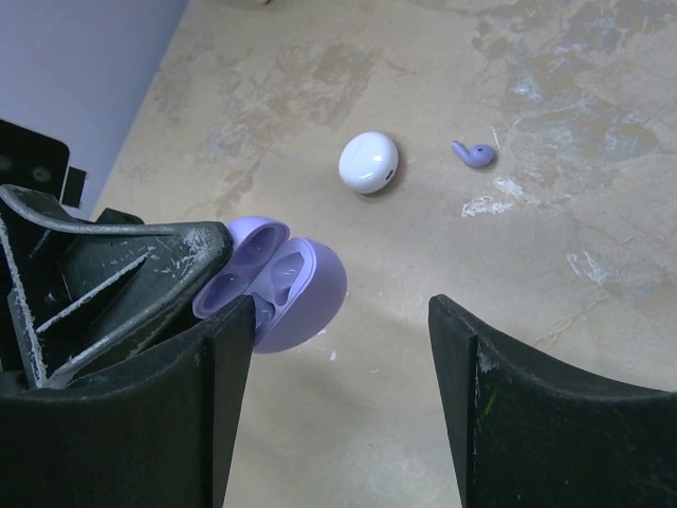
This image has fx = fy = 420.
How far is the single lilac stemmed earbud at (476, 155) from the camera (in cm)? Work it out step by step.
True span ≈ 2.9 cm
Edges: (455, 153), (495, 158)
Span in the image = sqrt((495 - 455)^2 + (158 - 153)^2) = 40 px
Distance = focal length * true span / span in the image = 420 * 2.9 / 40 = 30.4 cm
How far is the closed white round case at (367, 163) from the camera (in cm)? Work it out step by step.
True span ≈ 4.8 cm
Edges: (350, 186), (389, 136)
Span in the image = sqrt((389 - 350)^2 + (186 - 136)^2) = 63 px
Distance = focal length * true span / span in the image = 420 * 4.8 / 63 = 32.0 cm
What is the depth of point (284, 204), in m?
0.387
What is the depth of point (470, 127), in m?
0.301
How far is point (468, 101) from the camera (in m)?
0.308
